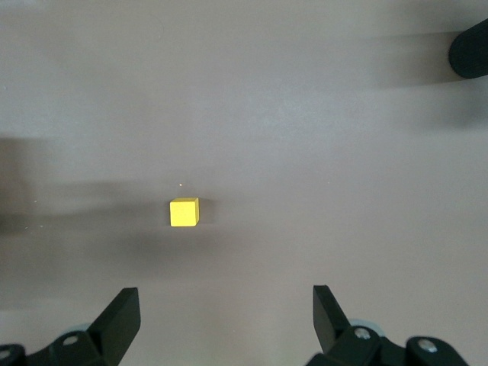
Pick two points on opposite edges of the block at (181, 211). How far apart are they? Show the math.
Physical size ~ 5.3 cm
Endpoints: (170, 211), (198, 211)
Apparent size = 198 - 170 = 28 px
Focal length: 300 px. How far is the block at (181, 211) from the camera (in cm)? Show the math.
Distance from the camera = focal length * physical size / apparent size = 300 * 5.3 / 28 = 56.8 cm
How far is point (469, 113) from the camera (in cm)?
60.0
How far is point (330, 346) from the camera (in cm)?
12.2
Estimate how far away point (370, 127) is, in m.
0.603
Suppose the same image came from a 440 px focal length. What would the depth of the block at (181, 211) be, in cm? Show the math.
Distance from the camera = focal length * physical size / apparent size = 440 * 5.3 / 28 = 83.3 cm
